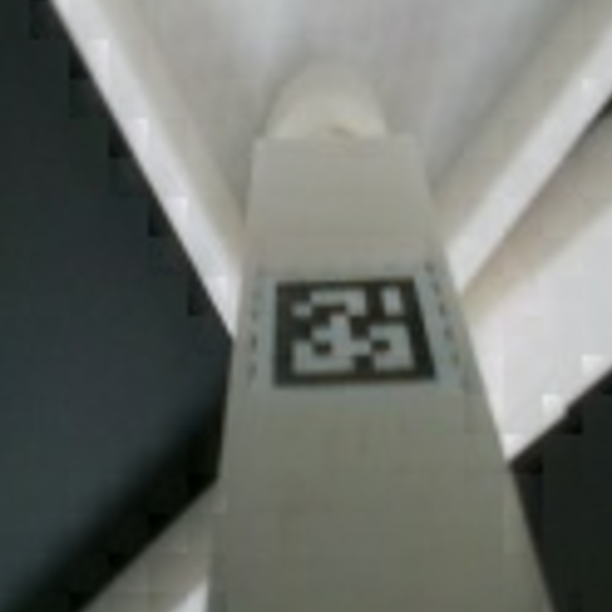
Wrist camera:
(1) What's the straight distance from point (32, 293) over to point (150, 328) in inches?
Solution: 1.2
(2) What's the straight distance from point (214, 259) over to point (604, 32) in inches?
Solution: 3.4
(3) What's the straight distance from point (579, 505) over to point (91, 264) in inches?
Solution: 5.4
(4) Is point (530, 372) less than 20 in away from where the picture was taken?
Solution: yep
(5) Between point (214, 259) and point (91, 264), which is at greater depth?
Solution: point (91, 264)
